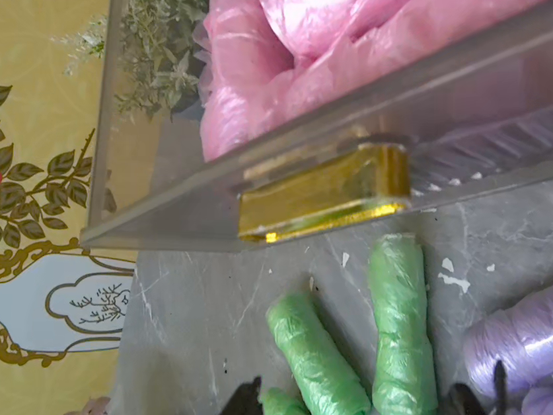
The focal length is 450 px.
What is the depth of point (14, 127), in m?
0.61
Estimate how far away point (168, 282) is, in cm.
55.1
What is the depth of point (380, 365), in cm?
27.3
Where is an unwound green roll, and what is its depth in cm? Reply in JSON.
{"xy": [326, 378], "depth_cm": 30.4}
